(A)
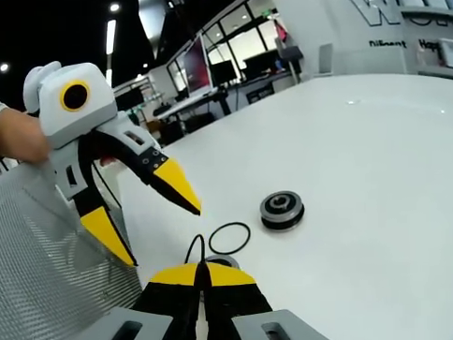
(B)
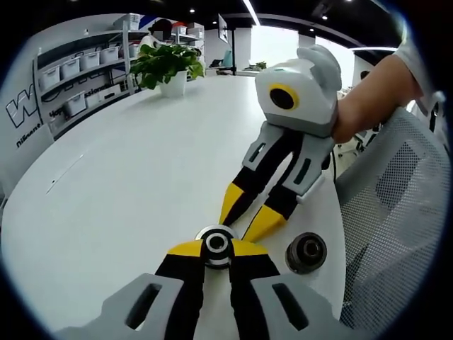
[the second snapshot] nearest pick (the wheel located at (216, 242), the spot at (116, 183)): The wheel located at (216, 242).
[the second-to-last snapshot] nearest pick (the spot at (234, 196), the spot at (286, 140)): The spot at (234, 196).
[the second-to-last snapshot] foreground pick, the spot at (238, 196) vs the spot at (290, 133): The spot at (238, 196).
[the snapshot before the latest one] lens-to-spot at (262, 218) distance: 0.19 meters.
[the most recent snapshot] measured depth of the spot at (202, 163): 0.24 meters.
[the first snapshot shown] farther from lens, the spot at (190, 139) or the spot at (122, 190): The spot at (190, 139).
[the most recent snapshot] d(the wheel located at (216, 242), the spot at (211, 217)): 0.04 meters.
